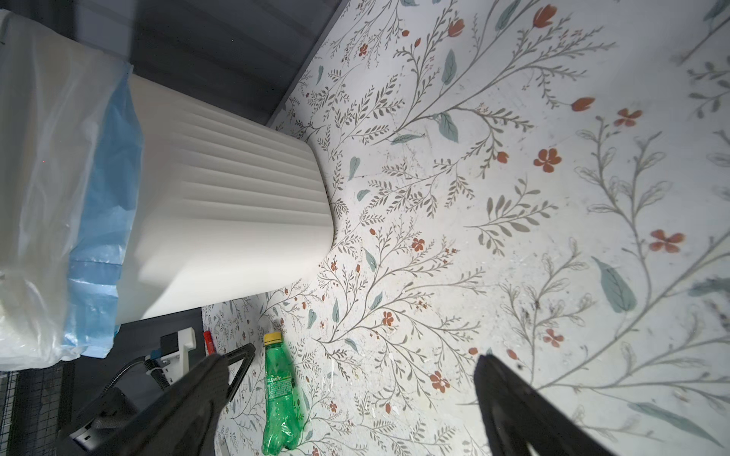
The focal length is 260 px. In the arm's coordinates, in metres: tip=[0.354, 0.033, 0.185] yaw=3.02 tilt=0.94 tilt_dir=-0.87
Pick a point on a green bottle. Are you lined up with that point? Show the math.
Green bottle: at (282, 431)
Going straight down, the gripper lands at: (494, 303)
Error right in the picture ≈ -0.304 m
Error up in the picture ≈ -0.211 m
Picture right, in the arm's axes = (cos(yaw), sin(yaw)) = (cos(3.02), sin(3.02)) = (-0.993, 0.121)
Picture up, in the arm's axes = (-sin(yaw), cos(yaw)) = (-0.121, -0.993)
Move = error right * picture right + error up * picture up = -0.304 * (-0.993, 0.121) + (-0.211) * (-0.121, -0.993) = (0.327, 0.173) m
Target = tip + move = (0.354, 0.033) + (0.327, 0.173) = (0.681, 0.206) m
Length of the move = sqrt(0.327^2 + 0.173^2) = 0.370 m
Lined up (within 0.02 m)? 0.370 >= 0.02, so no
